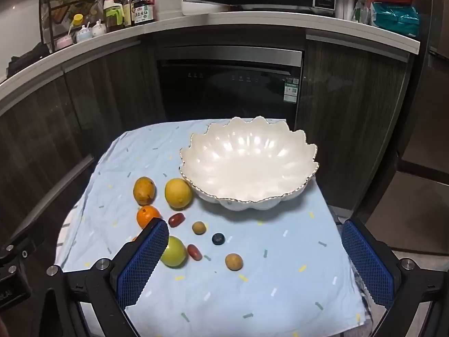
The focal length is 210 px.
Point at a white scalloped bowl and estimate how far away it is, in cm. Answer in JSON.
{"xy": [241, 164], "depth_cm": 48.5}
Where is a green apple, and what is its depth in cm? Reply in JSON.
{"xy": [174, 254], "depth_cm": 27.4}
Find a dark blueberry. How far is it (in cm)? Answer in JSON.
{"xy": [218, 239], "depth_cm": 32.7}
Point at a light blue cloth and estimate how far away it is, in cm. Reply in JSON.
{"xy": [296, 283], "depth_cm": 27.1}
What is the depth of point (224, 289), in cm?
26.4
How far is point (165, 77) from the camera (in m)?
0.779
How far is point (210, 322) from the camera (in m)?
0.220
